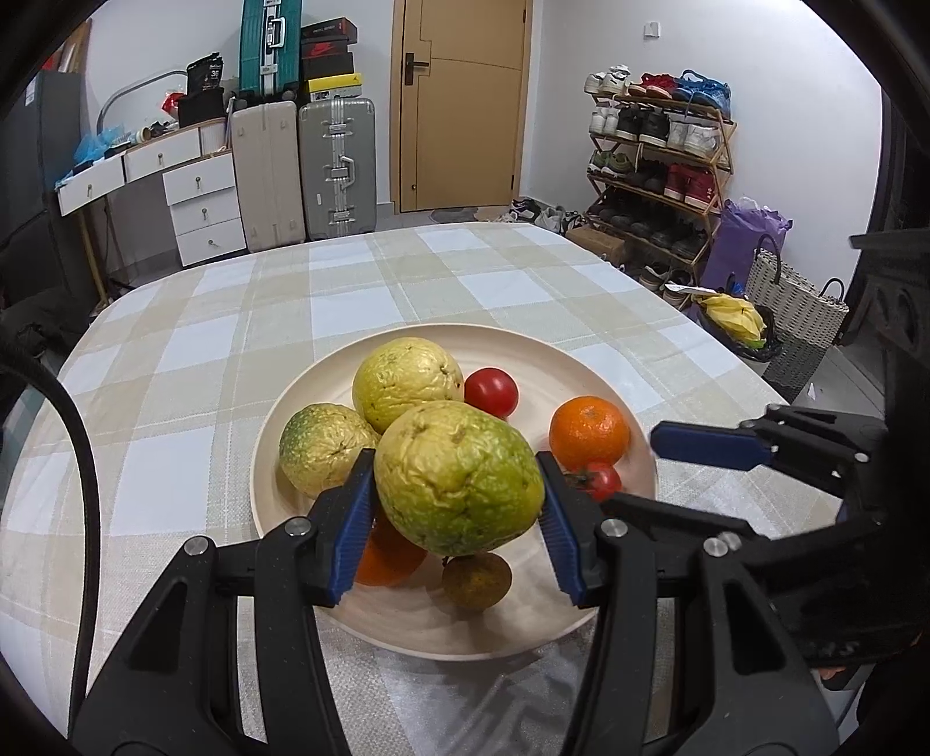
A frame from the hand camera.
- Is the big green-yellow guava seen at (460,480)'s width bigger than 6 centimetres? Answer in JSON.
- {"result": false}
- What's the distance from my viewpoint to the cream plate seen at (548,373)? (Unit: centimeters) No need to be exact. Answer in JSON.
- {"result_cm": 21}
